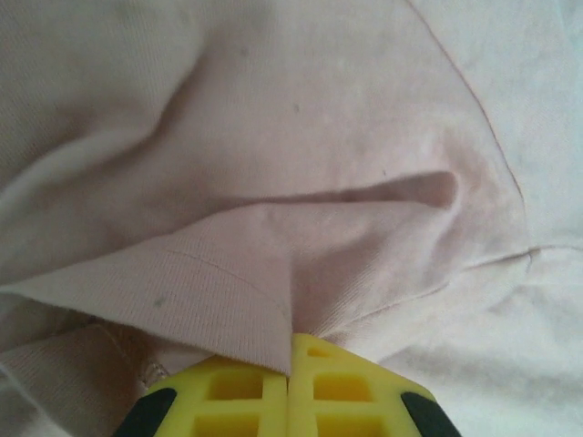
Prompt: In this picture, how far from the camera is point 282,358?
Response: 0.075 meters

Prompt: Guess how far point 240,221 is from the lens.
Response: 0.096 meters

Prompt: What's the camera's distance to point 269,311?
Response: 0.086 meters

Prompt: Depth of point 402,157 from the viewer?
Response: 0.116 meters

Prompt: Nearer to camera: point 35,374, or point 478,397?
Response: point 35,374

